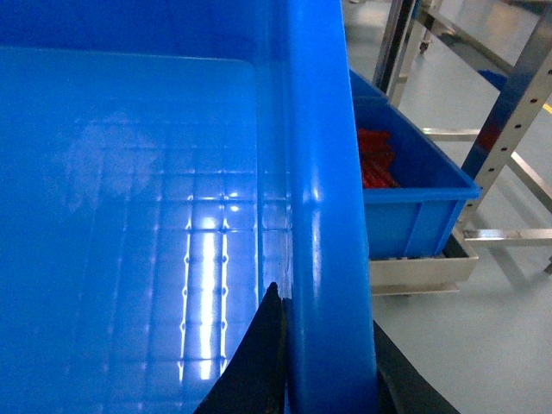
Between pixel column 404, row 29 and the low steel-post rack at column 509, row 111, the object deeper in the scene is pixel column 404, row 29.
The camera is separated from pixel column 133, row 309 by 216 mm.
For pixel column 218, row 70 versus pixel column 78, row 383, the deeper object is pixel column 218, row 70.
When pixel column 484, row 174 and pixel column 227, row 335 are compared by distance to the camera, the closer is pixel column 227, row 335.
